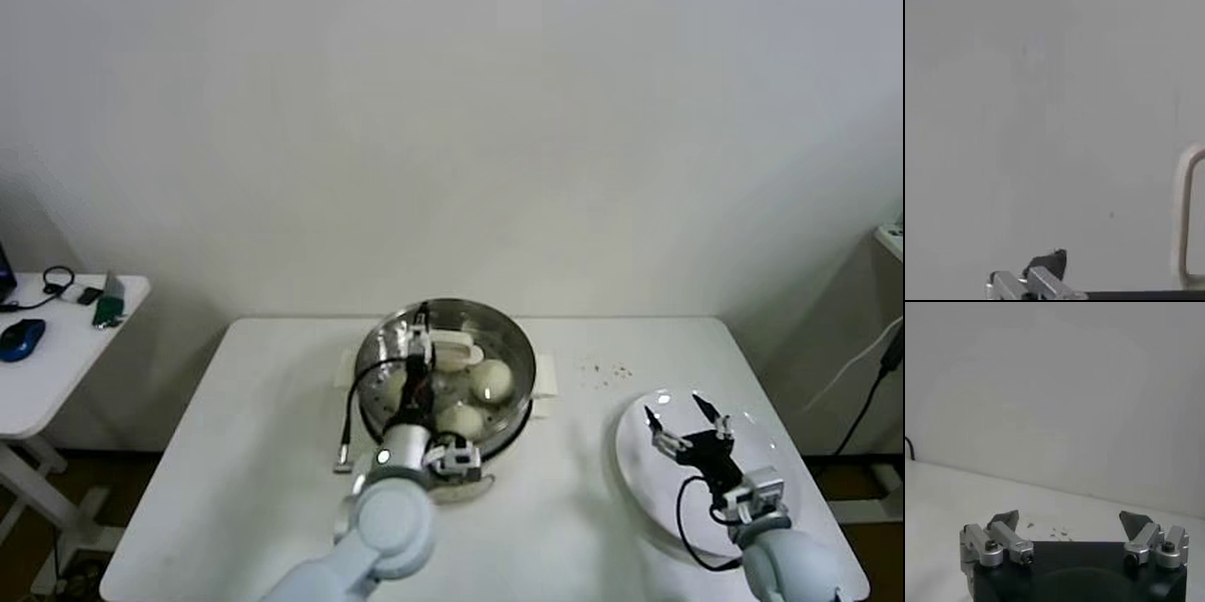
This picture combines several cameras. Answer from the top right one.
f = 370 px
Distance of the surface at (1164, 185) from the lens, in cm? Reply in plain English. The z-distance from the camera to the surface at (1164, 185) is 50.0 cm.
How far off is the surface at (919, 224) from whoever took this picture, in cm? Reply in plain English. From the viewpoint of this photo, the surface at (919, 224) is 56.9 cm away.
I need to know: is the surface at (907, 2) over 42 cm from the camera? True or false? True
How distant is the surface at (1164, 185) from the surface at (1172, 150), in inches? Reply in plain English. The surface at (1172, 150) and the surface at (1164, 185) are 2.0 in apart.
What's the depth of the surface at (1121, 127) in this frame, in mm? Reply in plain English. The surface at (1121, 127) has a depth from the camera of 510 mm.
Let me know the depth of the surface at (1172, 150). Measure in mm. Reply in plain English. Along the camera's viewing axis, the surface at (1172, 150) is 499 mm out.
